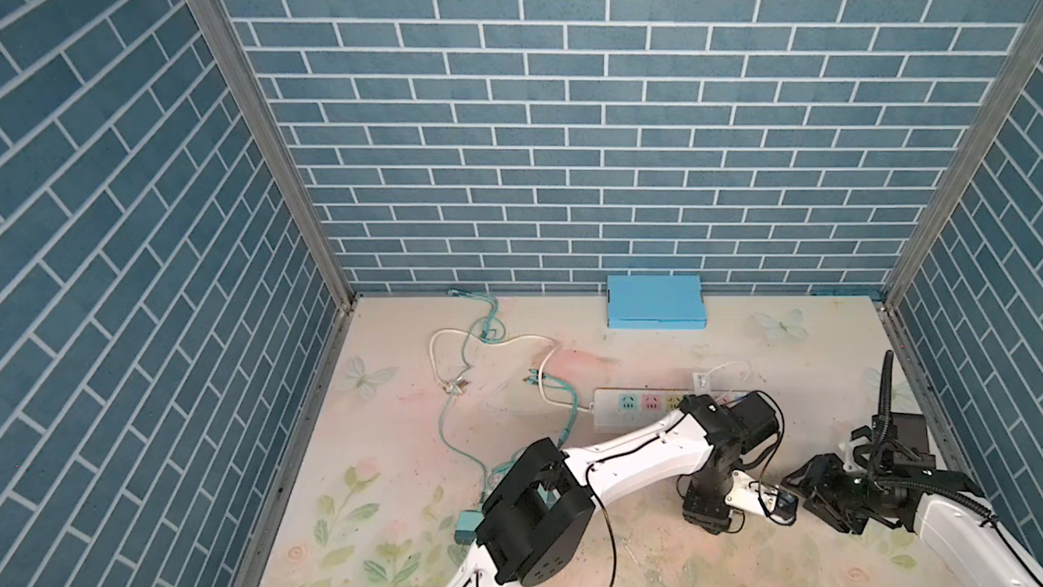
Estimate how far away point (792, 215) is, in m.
1.13
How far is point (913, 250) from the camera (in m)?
1.18
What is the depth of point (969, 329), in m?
1.03
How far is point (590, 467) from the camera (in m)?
0.58
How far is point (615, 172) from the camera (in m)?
1.04
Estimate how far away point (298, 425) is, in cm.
108.7
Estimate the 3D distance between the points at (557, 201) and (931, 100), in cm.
66.1
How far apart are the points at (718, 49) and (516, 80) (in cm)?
32.0
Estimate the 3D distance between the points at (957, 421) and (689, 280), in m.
0.58
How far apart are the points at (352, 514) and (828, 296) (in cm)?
105.1
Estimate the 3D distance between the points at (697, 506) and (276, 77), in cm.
92.9
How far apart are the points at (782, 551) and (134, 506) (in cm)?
87.9
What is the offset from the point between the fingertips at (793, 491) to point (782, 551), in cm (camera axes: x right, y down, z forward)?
-1.3, 9.7, 1.4
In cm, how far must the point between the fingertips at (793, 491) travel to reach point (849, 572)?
14.8
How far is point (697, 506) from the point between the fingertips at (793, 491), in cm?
17.3
